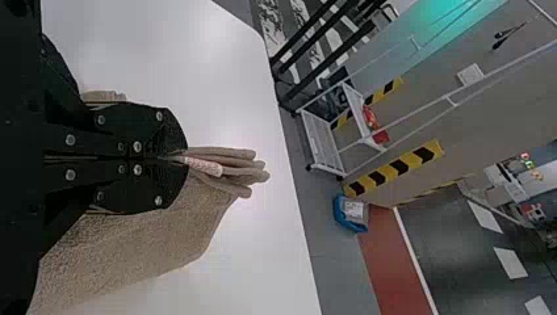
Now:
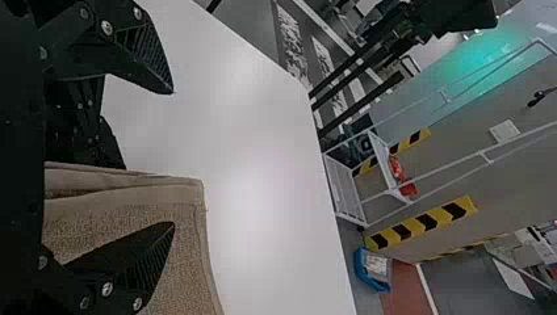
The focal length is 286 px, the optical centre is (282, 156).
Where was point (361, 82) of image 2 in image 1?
[339, 32]
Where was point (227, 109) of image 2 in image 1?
[177, 56]
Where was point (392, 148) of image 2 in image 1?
[367, 99]
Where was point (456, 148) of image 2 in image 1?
[426, 95]
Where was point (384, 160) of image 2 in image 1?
[358, 111]
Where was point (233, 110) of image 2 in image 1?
[182, 58]
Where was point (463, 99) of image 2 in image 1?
[433, 45]
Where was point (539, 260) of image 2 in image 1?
[509, 199]
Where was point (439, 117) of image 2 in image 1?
[411, 65]
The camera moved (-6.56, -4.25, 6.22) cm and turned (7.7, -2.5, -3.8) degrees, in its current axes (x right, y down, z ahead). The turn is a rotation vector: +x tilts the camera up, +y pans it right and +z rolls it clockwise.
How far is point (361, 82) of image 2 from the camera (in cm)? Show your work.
Same point in image 1: (339, 32)
Lens distortion: small
Without the rotation = (339, 32) rotated by (-7.7, 2.5, 3.8) degrees = (356, 79)
Parallax in x = 356 − 361 = -5 px, too small to triangulate
Estimated depth ≈ 543.8 cm
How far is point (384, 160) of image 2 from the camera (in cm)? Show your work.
Same point in image 1: (358, 111)
Lens distortion: small
Without the rotation = (358, 111) rotated by (-7.7, 2.5, 3.8) degrees = (372, 155)
Parallax in x = 372 − 384 = -12 px
Pixels from centre = 372 − 282 = 90 px
Depth = (focal length × move right − pixels from centre × move ahead) ÷ parallax = (286 × (-6.56) − 90 × 6.22) ÷ (-12) = (-1876.16 − 559.8) ÷ (-12) = -2435.96 ÷ (-12) = 203.0 cm
